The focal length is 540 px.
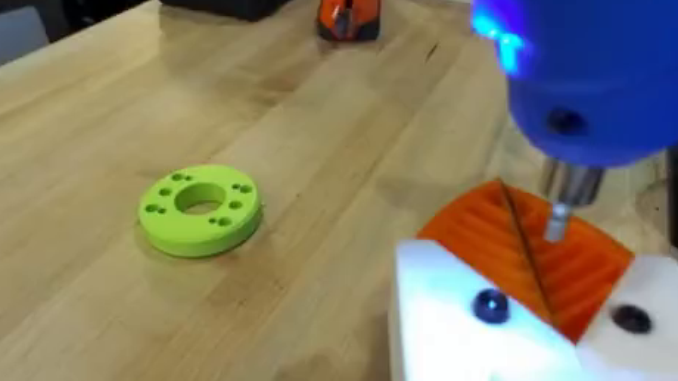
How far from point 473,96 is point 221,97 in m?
0.27

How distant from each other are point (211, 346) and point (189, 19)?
53.0 cm

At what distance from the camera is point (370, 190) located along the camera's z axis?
45.5cm

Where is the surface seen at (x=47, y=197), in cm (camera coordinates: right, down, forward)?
(-23.2, 0.6, 44.4)

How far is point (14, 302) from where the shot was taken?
36.3 cm

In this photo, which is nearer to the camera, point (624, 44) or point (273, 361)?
point (624, 44)

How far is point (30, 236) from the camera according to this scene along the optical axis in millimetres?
411

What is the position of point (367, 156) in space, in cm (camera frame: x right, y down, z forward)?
(2.7, -3.1, 49.3)

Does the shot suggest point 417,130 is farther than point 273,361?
Yes

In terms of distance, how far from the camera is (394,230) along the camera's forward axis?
1.364ft

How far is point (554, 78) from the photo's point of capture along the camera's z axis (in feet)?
0.27

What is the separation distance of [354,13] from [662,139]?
60.3cm

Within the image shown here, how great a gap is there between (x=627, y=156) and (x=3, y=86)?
2.124 ft

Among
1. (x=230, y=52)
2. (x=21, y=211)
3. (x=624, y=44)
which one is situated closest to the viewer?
(x=624, y=44)

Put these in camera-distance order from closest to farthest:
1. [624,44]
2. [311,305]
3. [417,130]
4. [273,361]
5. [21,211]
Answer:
[624,44], [273,361], [311,305], [21,211], [417,130]

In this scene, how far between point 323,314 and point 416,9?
567mm

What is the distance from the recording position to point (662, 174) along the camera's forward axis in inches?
18.68

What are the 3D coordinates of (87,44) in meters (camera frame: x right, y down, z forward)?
(-0.305, -0.178, 0.671)

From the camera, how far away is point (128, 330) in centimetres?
34.5

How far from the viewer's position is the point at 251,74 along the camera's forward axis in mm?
616

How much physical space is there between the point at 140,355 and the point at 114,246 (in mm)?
103

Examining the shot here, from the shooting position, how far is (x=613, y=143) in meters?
0.09
